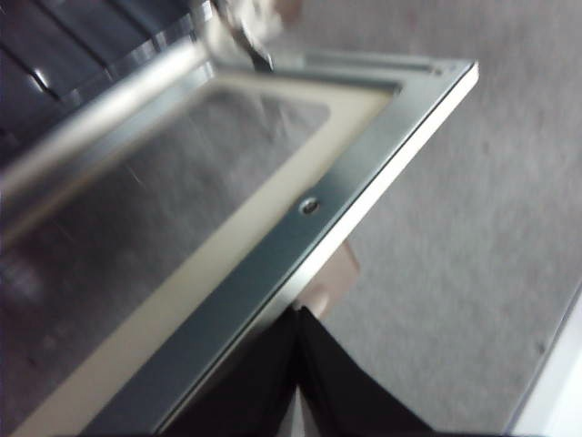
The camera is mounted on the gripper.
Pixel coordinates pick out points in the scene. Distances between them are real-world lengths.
The distance from pixel column 102, row 288 to pixel column 399, row 416 is 220 millimeters.
In this image, the depth of pixel column 399, row 416 is roughly 67 millimeters.
In terms of distance to the camera, between pixel column 346, row 196 and pixel column 45, row 208 the larger belongs to pixel column 45, row 208.
The distance separating pixel column 45, row 208 and pixel column 391, row 368 is roughly 239 millimeters.
Of the two, pixel column 245, row 194 and pixel column 102, row 288, the farther is pixel column 245, row 194.
The picture puts pixel column 128, row 262 at a depth of 251 millimeters.
Pixel column 346, row 196 and pixel column 245, row 194 are 170 millimeters apart.
From the look of it, pixel column 391, row 368 is 277 millimeters from the camera.
